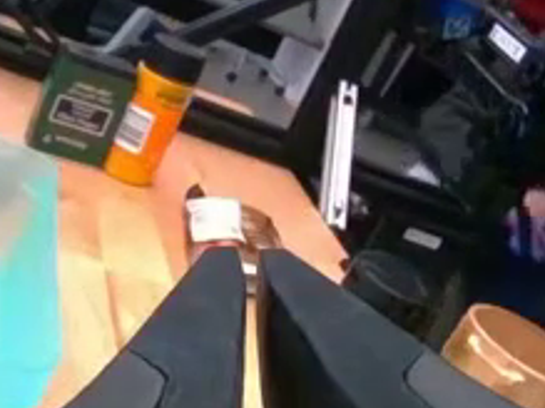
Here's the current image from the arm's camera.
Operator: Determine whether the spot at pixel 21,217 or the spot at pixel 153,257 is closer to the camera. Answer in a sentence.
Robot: The spot at pixel 21,217 is nearer.
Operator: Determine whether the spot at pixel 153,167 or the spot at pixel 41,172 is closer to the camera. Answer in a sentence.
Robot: The spot at pixel 41,172 is nearer.
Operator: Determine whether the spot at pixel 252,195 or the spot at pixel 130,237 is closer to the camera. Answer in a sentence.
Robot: The spot at pixel 130,237 is nearer.
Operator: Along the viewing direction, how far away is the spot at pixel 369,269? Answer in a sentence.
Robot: The camera is 0.37 metres from the spot at pixel 369,269.
